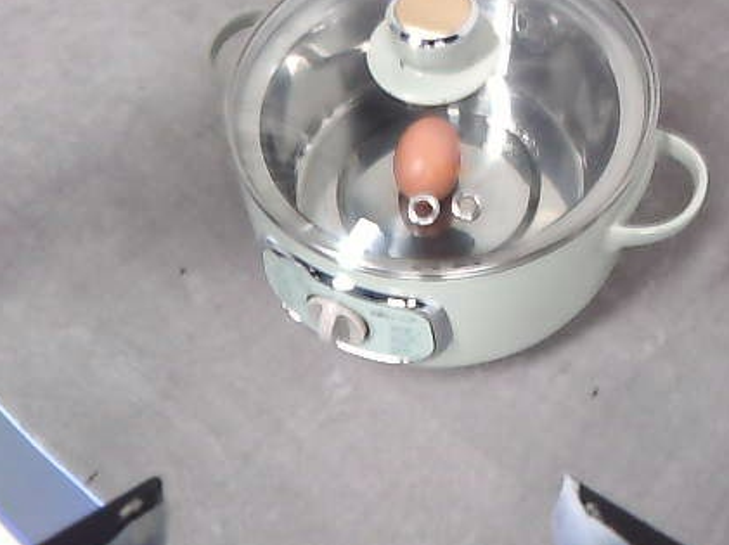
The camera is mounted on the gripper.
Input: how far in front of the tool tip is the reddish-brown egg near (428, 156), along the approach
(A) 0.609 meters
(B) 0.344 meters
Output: (B)
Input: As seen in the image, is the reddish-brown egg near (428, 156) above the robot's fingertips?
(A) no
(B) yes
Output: (B)
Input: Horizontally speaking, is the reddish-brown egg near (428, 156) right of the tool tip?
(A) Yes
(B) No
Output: (A)
